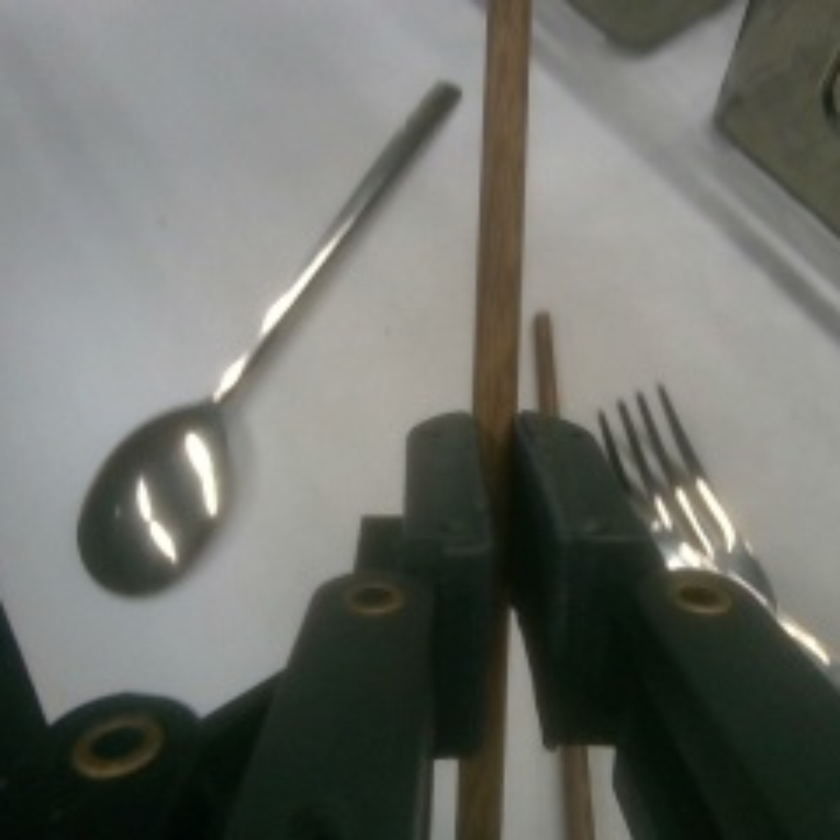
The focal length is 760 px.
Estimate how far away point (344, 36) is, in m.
0.26
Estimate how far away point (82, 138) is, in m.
0.25
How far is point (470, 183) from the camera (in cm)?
23.2
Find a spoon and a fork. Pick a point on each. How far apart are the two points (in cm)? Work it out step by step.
Spoon: at (155, 505), depth ~ 19.7 cm
Fork: at (670, 495), depth ~ 19.0 cm
Difference across the image ~ 13.1 cm
Depth difference = 19.7 - 19.0 = 0.7 cm
Total distance = sqrt(difference across the image**2 + depth difference**2) = sqrt(13.1**2 + 0.7**2) = 13.1 cm
